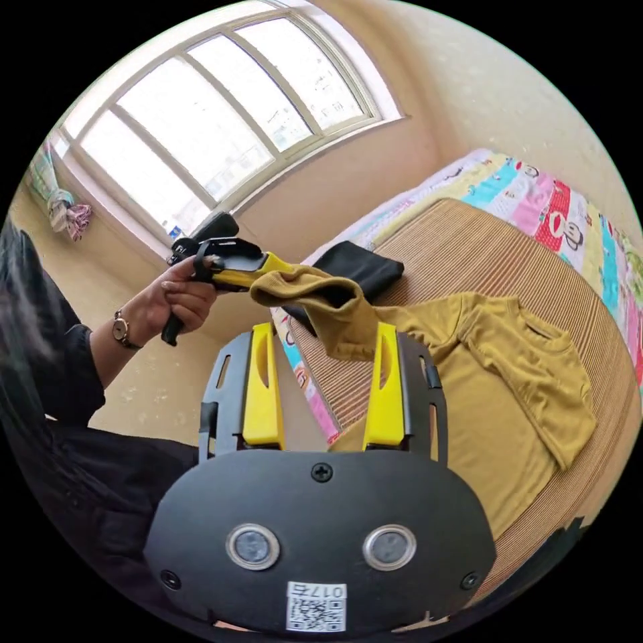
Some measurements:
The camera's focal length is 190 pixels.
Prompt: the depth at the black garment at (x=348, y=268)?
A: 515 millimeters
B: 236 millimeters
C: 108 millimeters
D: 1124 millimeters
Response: A

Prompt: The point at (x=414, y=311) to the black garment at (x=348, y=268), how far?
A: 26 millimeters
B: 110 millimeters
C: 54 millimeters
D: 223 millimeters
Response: D

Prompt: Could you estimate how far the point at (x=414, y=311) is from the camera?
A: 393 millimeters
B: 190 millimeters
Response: A

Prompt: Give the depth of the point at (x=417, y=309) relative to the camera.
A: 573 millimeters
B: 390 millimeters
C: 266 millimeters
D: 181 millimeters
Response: B

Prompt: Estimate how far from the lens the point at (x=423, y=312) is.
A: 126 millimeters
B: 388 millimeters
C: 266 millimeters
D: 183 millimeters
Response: B

